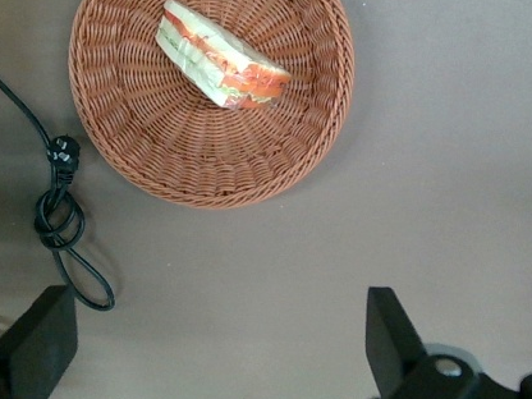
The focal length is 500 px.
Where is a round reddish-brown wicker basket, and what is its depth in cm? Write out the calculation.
Location: (124, 142)
Opposite edges: (73, 99), (349, 30)
Apparent span = √((349 − 73)² + (99 − 30)²) = 284 px
Actual span ≈ 29.1 cm
Depth = focal length × actual span / apparent span = 500 × 29.1 / 284 = 51.2 cm
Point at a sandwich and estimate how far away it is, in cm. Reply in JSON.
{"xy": [220, 59], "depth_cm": 43.8}
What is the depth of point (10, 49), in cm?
56.3
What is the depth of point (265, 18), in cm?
52.5
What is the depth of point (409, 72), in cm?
54.8
